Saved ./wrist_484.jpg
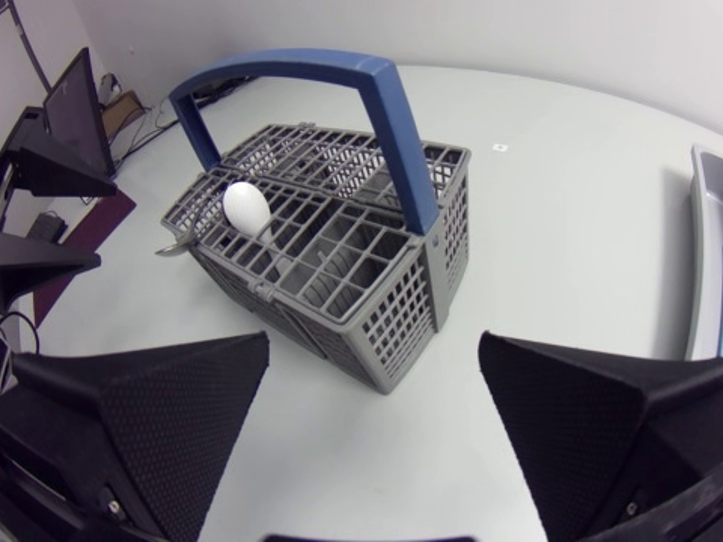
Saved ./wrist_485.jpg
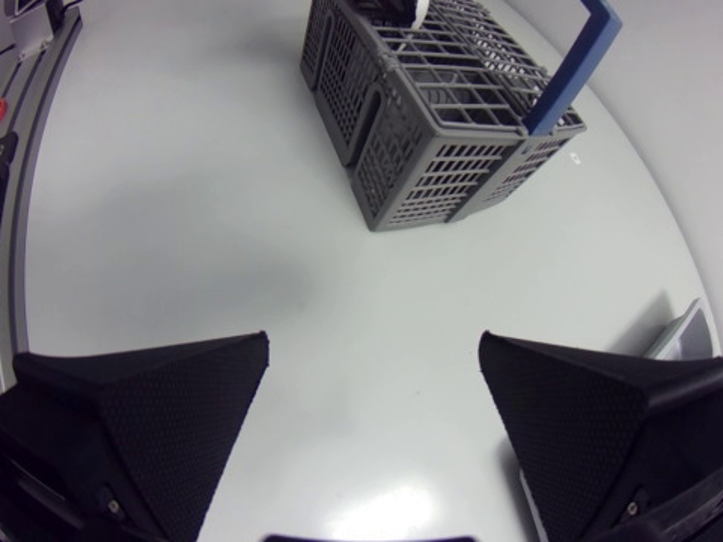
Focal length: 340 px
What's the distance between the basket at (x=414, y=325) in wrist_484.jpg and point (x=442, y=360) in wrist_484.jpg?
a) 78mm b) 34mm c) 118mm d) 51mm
d) 51mm
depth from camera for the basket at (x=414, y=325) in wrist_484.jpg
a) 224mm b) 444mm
a) 224mm
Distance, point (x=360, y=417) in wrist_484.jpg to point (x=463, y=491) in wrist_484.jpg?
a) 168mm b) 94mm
b) 94mm
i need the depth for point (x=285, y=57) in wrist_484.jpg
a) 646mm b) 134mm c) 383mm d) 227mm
b) 134mm
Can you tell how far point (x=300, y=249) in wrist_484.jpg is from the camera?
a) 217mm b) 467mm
a) 217mm
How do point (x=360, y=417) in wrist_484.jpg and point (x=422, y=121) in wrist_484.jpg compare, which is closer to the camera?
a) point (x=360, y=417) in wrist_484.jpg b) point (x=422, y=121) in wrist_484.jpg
a) point (x=360, y=417) in wrist_484.jpg
